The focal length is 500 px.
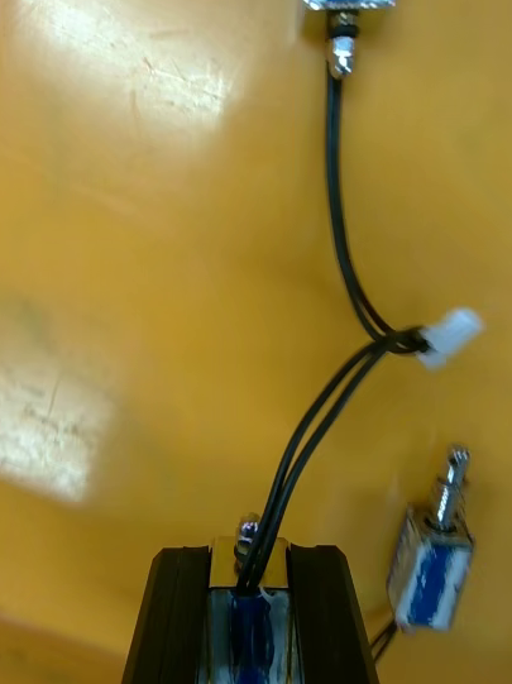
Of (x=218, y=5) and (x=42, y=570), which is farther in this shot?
(x=42, y=570)

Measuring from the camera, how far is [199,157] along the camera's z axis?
0.349 ft

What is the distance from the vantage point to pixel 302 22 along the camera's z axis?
97 mm

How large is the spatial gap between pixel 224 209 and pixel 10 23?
0.186 feet

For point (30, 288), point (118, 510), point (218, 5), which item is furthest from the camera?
point (118, 510)

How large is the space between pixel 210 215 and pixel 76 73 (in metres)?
0.040

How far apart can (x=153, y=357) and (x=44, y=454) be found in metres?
0.043

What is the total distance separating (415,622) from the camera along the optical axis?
0.449 ft

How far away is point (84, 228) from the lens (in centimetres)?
11.2

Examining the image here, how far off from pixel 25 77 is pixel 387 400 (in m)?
0.111

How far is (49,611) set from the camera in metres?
0.155

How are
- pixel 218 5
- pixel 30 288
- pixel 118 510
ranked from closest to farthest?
pixel 218 5 < pixel 30 288 < pixel 118 510

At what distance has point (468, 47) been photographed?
0.099 m

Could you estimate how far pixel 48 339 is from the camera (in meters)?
0.122

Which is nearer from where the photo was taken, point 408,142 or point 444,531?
point 408,142

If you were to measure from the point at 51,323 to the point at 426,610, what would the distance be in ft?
0.407

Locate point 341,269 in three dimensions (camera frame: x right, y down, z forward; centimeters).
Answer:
(2.0, -1.7, 11.5)

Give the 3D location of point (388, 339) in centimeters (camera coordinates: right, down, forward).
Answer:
(3.2, -0.1, 12.0)

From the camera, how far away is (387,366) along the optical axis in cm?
12.3

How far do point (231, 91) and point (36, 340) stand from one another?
2.94 inches

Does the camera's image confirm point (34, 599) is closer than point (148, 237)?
No

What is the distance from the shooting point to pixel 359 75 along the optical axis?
0.101 metres

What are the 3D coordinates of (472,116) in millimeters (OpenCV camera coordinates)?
(46, -48, 104)
